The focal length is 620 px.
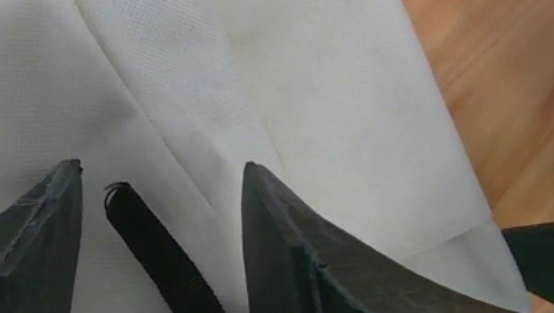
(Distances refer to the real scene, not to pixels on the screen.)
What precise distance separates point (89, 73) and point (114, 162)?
0.023 m

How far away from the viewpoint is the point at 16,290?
0.263 ft

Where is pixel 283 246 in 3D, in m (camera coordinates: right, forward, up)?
(0.001, 0.101, -0.014)

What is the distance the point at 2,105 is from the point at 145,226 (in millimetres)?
46

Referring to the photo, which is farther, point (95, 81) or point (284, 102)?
point (284, 102)

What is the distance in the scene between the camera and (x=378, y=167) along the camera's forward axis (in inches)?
6.96

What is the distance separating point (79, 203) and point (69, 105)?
0.025 metres

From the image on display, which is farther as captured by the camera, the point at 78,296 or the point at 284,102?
the point at 284,102

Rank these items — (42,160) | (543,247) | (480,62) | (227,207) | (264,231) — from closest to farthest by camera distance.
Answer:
(264,231) < (42,160) < (227,207) < (543,247) < (480,62)

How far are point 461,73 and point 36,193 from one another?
6.41 inches

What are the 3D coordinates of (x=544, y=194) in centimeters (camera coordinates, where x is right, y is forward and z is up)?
(9.3, 24.2, -1.3)

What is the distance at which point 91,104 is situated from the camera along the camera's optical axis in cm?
14.6

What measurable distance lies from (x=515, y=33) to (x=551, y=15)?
0.015 metres

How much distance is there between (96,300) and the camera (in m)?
0.151

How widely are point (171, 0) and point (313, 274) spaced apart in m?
0.094

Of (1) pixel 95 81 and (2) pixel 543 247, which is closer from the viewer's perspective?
(1) pixel 95 81

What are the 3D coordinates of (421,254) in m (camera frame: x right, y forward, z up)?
(0.039, 0.185, -0.027)

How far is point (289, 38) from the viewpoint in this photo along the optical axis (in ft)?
0.549

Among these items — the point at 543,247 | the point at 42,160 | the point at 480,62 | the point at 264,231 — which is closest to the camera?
the point at 264,231

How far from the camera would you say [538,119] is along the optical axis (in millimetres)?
238

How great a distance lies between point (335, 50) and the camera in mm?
170

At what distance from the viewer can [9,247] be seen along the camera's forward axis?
87 mm

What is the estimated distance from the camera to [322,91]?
0.170 metres
